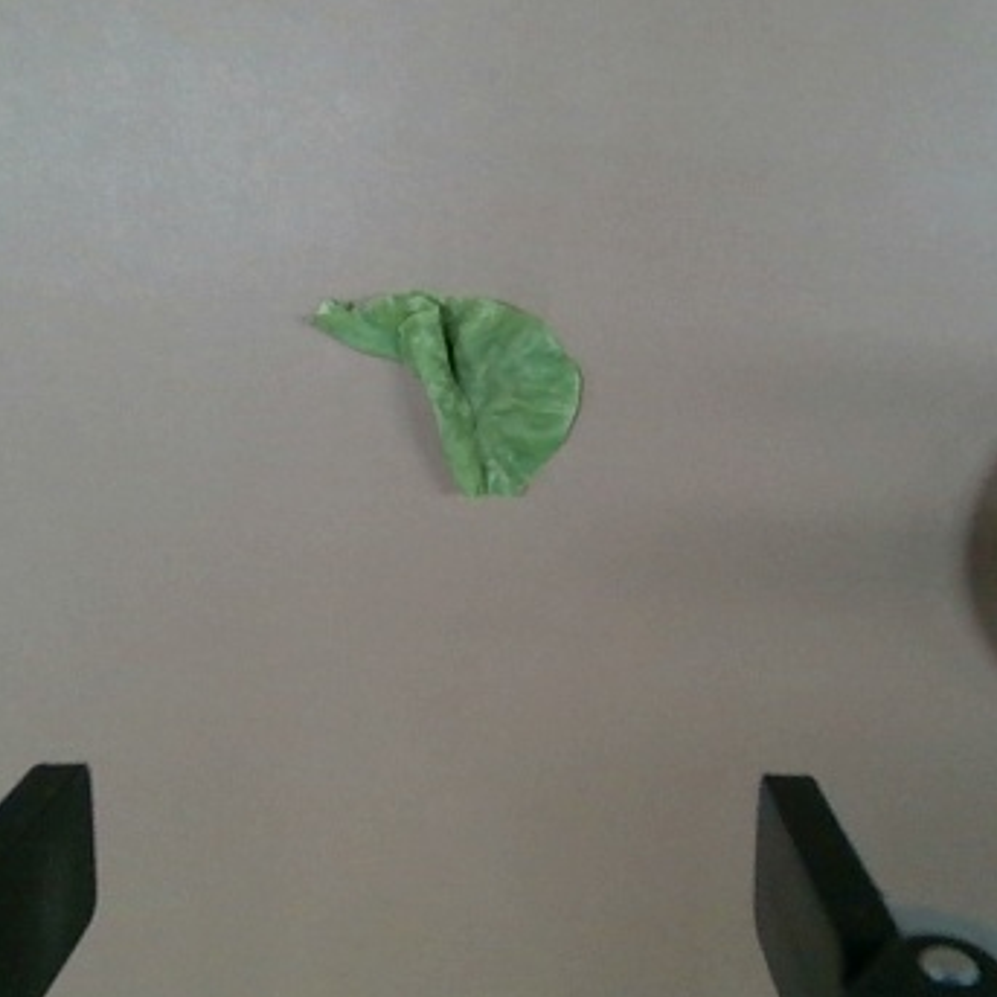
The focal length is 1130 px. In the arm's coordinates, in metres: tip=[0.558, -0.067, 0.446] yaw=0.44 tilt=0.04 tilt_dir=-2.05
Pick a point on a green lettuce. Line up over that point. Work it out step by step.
Green lettuce: pixel (483, 390)
Where the gripper would land: (504, 428)
Error right in the image ≈ -0.011 m
Error up in the image ≈ 0.022 m
Image right, in the arm's axes = (cos(yaw), sin(yaw)) = (cos(0.44), sin(0.44)) = (0.905, 0.426)
Image up, in the arm's axes = (-sin(yaw), cos(yaw)) = (-0.426, 0.905)
Move = error right × image right + error up × image up = -0.011 × (0.905, 0.426) + 0.022 × (-0.426, 0.905) = (-0.019, 0.015) m
Goal = tip + move = (0.558, -0.067) + (-0.019, 0.015) = (0.539, -0.052) m
Length of the move = √((-0.019)² + 0.015²) = 0.024 m
Lined up to begin with (within 0.02 m)? 0.024 ≥ 0.02, so no
